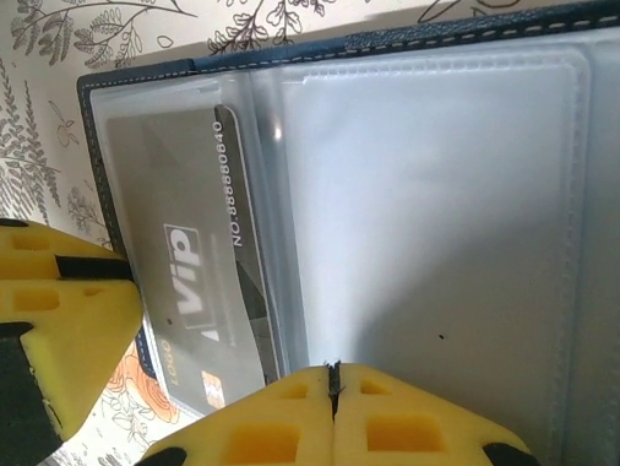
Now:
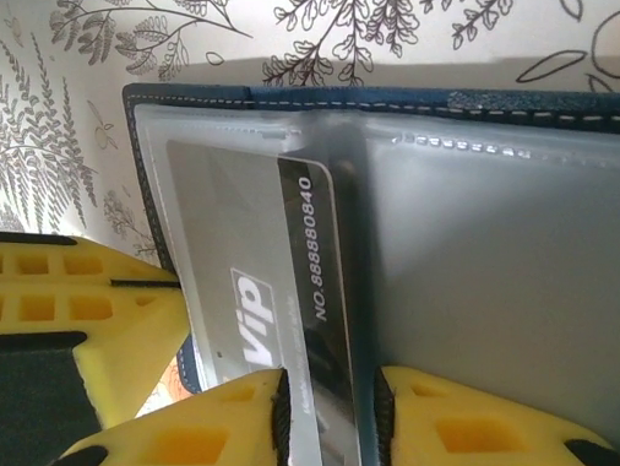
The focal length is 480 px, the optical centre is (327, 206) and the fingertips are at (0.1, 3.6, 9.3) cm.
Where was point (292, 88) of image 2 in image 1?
[229, 56]
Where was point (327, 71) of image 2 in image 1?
[263, 38]
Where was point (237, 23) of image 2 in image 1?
[183, 6]
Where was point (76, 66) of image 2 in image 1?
[37, 69]
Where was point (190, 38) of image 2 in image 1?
[142, 26]
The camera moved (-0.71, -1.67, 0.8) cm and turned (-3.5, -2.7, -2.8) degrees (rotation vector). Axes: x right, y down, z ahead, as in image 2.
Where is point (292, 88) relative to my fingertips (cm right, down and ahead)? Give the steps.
Match in image 1: (229, 56)
Lens distortion: small
With the camera's turn undone = (229, 56) rotated by (3.5, 2.7, 2.8) degrees = (259, 20)
Shift in y = 20 - 88 = -68 px
Pixels from centre = 20 - 206 = -186 px
Depth = (focal length × move down - pixels from centre × move ahead) / shift = (480 × (-1.67) - (-186) × 0.8) / (-68) = (-801.6 - (-148.8)) / (-68) = -652.8 / (-68) = 9.6 cm
Right of the camera = (x - centre x) × depth / focal length = (292 - 327) × 9.6 / 480 = -0.7 cm
Down from the camera = (y - centre y) × depth / focal length = (88 - 206) × 9.6 / 480 = -2.4 cm
From the fingertips = (right, down, depth) - fingertips = (-0.7, -2.4, 9.6) - (0.1, 3.6, 9.3) = (-0.8, -6.0, 0.3) cm
Between the fingers? no
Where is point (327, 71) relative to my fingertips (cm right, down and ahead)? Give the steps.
Match in image 1: (263, 38)
Lens distortion: small
With the camera's turn undone = (263, 38) rotated by (3.5, 2.7, 2.8) degrees = (294, 3)
Shift in y = 3 - 71 = -68 px
Pixels from centre = 3 - 206 = -203 px
Depth = (focal length × move down - pixels from centre × move ahead) / shift = (480 × (-1.67) - (-203) × 0.8) / (-68) = (-801.6 - (-162.4)) / (-68) = -639.2 / (-68) = 9.4 cm
Right of the camera = (x - centre x) × depth / focal length = (327 - 327) × 9.4 / 480 = 0.0 cm
Down from the camera = (y - centre y) × depth / focal length = (71 - 206) × 9.4 / 480 = -2.6 cm
From the fingertips = (right, down, depth) - fingertips = (0.0, -2.6, 9.4) - (0.1, 3.6, 9.3) = (-0.1, -6.2, 0.1) cm
Between the fingers? no
